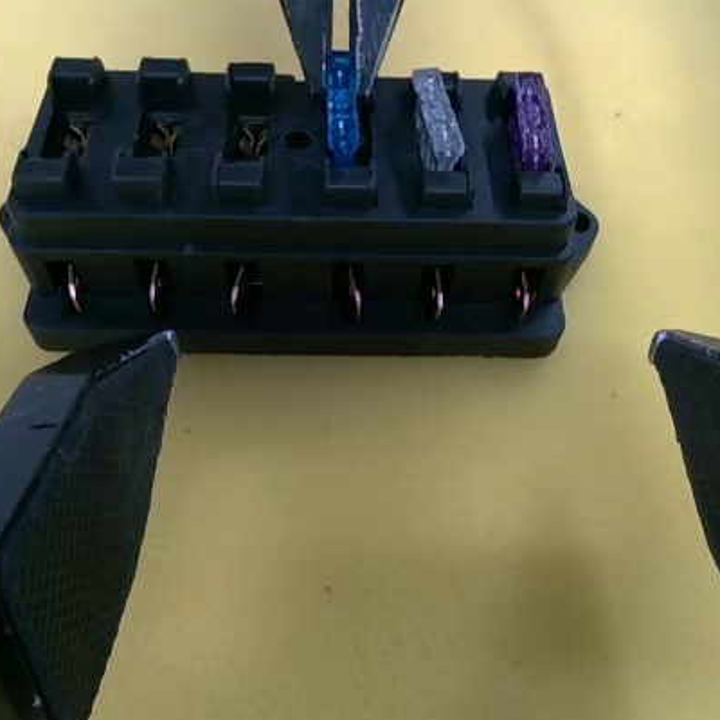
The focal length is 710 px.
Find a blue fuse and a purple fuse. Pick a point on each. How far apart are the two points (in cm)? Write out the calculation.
Blue fuse: at (341, 110), depth ~ 11.0 cm
Purple fuse: at (530, 123), depth ~ 11.2 cm
Offset in the image plane ~ 3.0 cm
Depth offset = 11.2 - 11.0 = 0.2 cm
Total distance = sqrt(offset in the image plane**2 + depth offset**2) = sqrt(3.0**2 + 0.2**2) = 3.0 cm
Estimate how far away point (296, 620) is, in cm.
10.0
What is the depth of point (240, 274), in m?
0.116
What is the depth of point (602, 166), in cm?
15.0
